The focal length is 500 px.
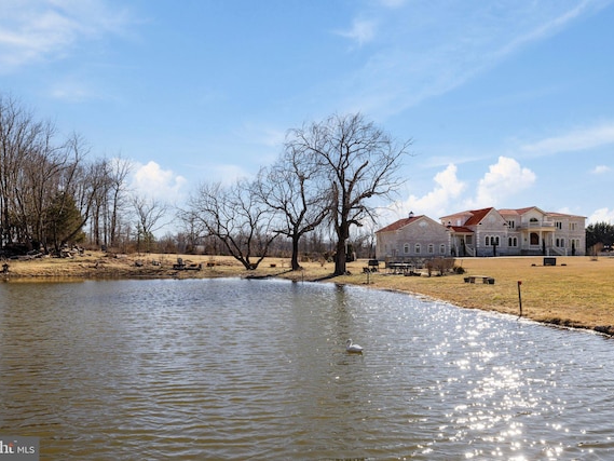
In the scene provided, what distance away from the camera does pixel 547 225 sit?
77.2m

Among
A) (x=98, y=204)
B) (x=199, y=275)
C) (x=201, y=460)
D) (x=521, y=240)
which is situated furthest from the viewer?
(x=521, y=240)

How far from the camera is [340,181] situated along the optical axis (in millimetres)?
41392

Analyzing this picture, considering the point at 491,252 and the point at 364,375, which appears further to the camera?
the point at 491,252

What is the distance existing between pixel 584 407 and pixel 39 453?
8.25m

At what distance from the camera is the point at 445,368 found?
10921 millimetres

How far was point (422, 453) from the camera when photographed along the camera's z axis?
21.4 ft

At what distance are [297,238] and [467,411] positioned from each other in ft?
133

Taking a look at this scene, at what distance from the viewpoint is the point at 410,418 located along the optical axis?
7823 mm

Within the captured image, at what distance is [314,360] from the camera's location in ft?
38.4

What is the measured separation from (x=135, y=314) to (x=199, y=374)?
1010 cm

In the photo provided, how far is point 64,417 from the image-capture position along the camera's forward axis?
7.77 metres

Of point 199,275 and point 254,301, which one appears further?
point 199,275

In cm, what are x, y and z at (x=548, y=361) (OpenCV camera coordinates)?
(557, 301, 1154)

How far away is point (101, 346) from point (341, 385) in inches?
277

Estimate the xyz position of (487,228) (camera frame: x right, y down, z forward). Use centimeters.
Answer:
(2694, -31, 7492)

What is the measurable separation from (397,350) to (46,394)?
790 centimetres

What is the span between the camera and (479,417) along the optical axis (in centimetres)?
791

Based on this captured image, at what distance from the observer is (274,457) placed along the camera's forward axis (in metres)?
6.35

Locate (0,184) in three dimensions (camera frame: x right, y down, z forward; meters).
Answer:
(-32.11, -4.86, 52.80)

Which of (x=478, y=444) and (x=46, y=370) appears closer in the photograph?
(x=478, y=444)

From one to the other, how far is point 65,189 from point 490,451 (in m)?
56.4

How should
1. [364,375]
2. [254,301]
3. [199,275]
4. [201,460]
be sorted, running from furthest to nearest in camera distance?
[199,275]
[254,301]
[364,375]
[201,460]
